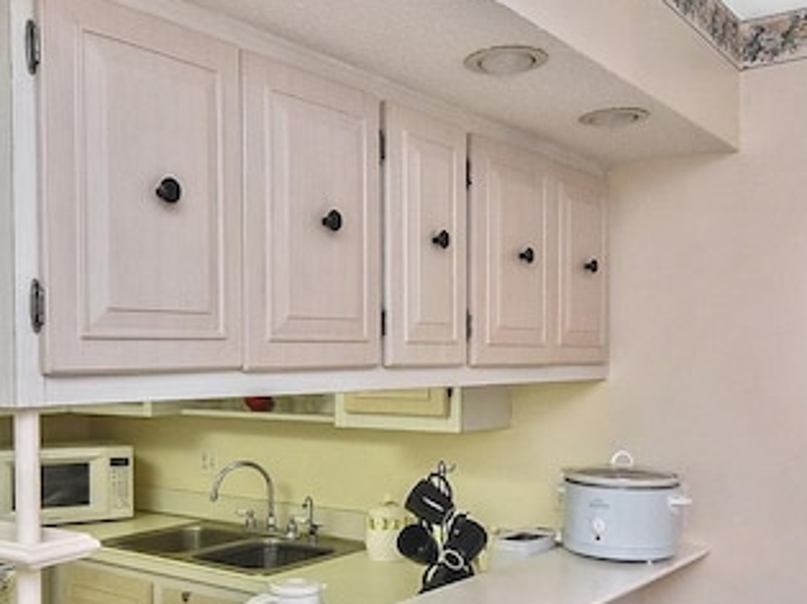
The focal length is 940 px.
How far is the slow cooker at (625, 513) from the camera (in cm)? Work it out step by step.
Edge pixels: (560, 501), (691, 501)
Actual size ≈ 33.3 cm
Size in the image = 691 - 560 = 131 px
Depth = focal length × actual size / size in the image = 940 × 33.3 / 131 = 238.9 cm
